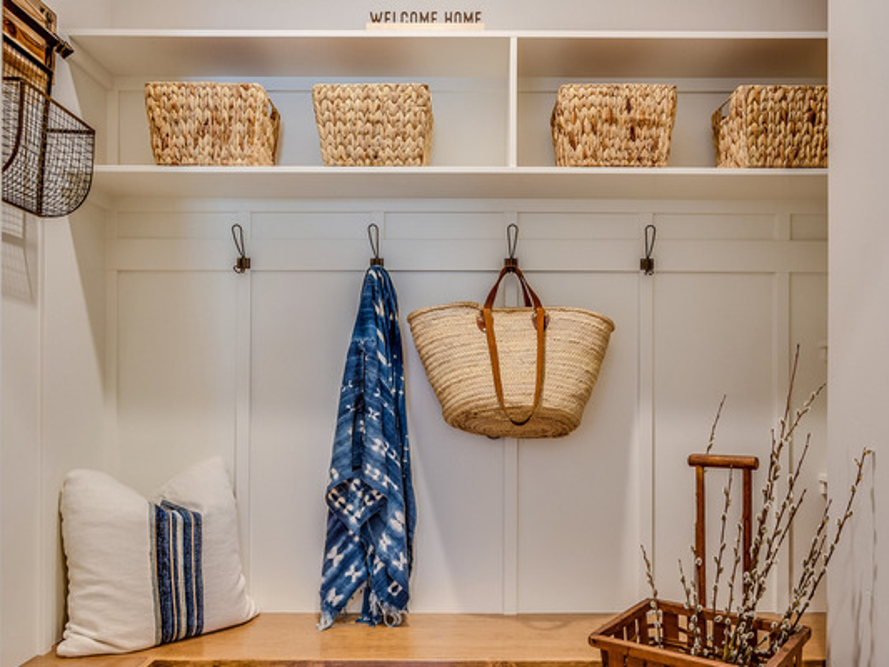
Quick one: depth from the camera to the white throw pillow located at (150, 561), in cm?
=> approximately 224.0 centimeters
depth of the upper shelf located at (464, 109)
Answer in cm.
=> approximately 255.5 centimeters
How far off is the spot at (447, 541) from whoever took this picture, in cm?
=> approximately 255.5 centimeters
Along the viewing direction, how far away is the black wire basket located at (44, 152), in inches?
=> approximately 81.5 inches
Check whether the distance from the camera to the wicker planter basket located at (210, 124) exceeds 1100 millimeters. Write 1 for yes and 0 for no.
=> 1
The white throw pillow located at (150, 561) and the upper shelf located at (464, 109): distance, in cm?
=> approximately 144.5 centimeters
